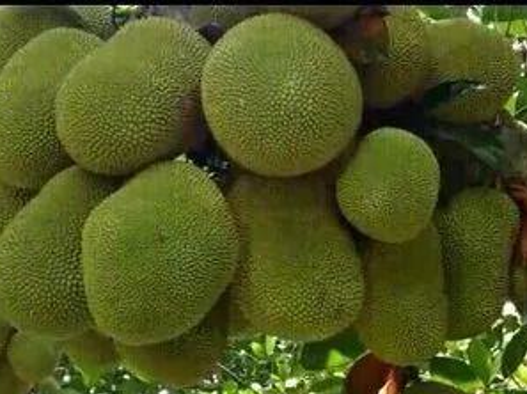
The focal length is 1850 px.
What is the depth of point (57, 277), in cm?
286.5
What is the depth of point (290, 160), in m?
2.84
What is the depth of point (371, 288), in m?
3.00
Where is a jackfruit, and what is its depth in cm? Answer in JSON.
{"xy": [158, 254], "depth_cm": 276.3}
